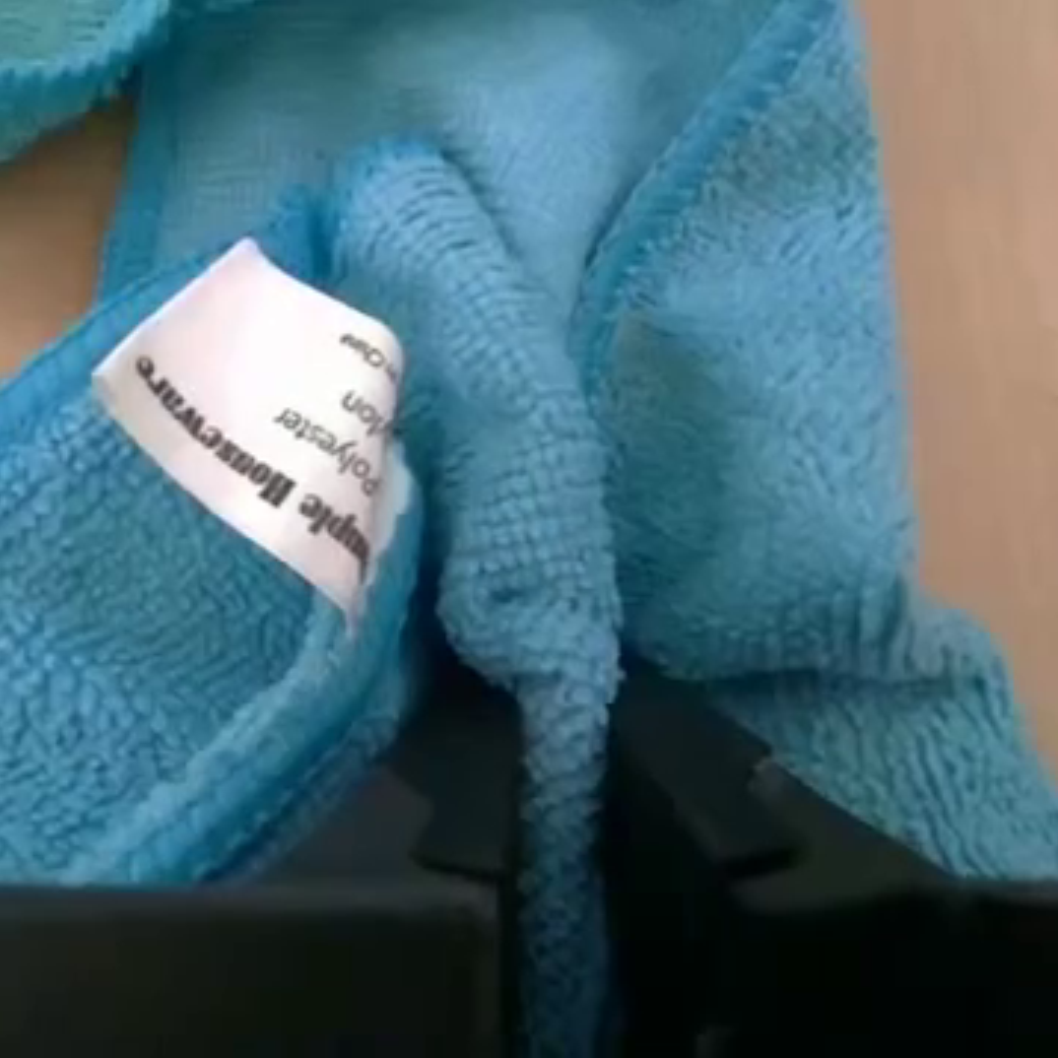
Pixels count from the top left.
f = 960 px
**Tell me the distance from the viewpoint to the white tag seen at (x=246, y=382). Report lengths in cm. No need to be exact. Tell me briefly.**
9 centimetres from the camera.

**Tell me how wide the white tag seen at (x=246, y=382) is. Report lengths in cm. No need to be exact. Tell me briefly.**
About 3 centimetres, judging by the image.

